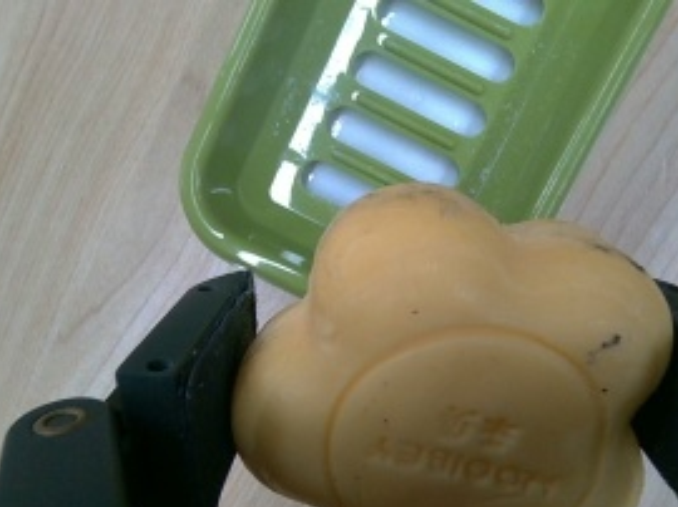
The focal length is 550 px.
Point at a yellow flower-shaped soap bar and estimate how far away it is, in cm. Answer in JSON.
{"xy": [445, 382], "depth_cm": 6.1}
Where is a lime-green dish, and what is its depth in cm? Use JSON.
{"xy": [375, 94], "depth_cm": 16.1}
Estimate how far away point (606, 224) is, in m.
0.172
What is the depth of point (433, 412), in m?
0.062
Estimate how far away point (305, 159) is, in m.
0.163
